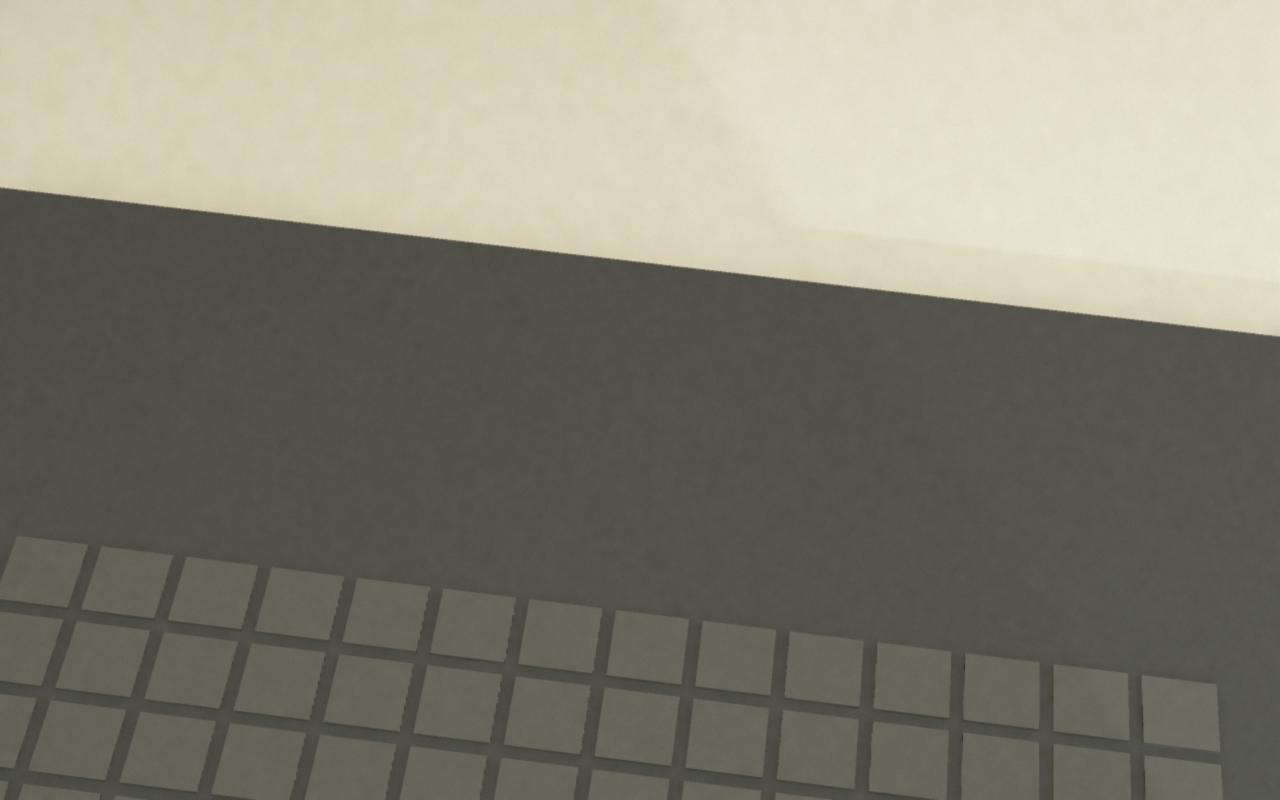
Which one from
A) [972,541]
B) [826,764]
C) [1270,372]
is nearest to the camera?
[826,764]

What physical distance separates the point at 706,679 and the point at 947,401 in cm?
9.5

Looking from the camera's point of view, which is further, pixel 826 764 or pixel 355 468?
pixel 355 468

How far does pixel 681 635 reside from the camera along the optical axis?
428 mm

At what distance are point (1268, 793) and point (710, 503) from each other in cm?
13.4

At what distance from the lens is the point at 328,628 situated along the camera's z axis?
42.6 centimetres

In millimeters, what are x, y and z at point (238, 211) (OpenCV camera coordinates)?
(-103, -49, 511)

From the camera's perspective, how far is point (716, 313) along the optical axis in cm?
48.2

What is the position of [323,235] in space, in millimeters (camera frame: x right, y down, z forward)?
(-78, -41, 492)

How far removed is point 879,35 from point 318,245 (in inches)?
6.84

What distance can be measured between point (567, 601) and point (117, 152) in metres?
0.185

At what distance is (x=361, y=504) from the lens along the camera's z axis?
1.463 feet

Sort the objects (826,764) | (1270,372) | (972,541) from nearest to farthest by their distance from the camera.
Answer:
1. (826,764)
2. (972,541)
3. (1270,372)

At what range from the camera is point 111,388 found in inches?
18.20

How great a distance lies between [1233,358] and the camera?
1.572 ft

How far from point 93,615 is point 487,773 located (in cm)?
9.3

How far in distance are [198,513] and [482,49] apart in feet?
0.559

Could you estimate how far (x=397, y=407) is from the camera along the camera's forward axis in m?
0.462

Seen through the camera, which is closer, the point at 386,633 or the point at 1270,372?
the point at 386,633

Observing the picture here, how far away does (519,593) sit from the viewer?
0.434 meters

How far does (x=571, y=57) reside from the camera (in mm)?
548

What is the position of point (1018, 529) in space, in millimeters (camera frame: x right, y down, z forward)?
(86, 29, 448)
